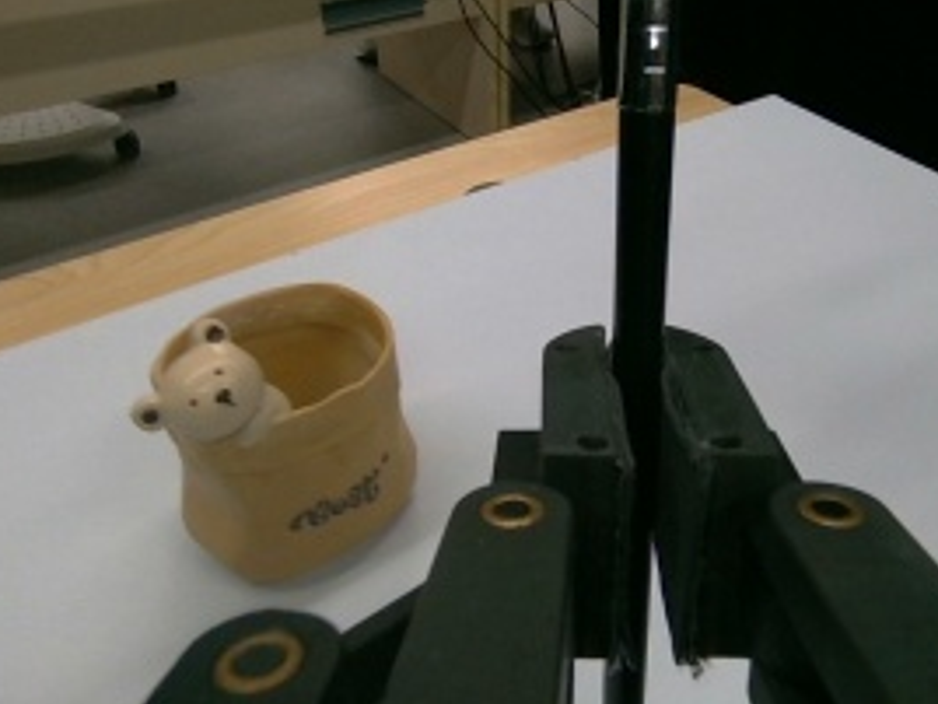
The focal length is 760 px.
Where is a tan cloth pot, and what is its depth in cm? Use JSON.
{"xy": [302, 460], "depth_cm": 23.9}
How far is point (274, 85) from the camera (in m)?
2.067
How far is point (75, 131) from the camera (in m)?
1.608
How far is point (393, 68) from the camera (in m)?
2.076
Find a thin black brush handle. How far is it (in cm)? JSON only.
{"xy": [642, 190], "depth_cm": 8.9}
